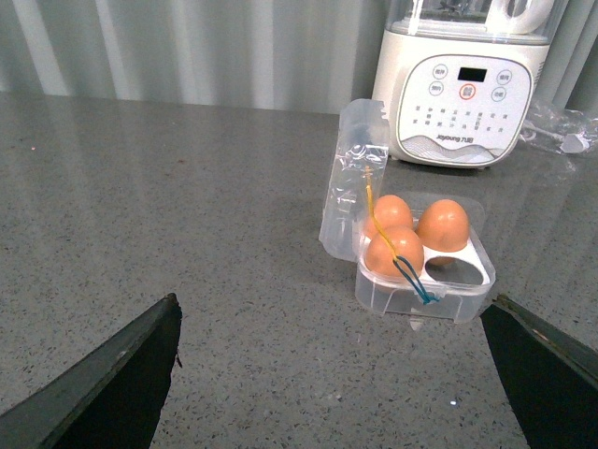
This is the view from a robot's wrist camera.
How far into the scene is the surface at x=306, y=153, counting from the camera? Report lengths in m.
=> 0.569 meters
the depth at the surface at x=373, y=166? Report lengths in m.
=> 0.242 meters
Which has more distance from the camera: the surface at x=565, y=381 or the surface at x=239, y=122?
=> the surface at x=239, y=122
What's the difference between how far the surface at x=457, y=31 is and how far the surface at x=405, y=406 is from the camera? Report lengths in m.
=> 0.227 meters
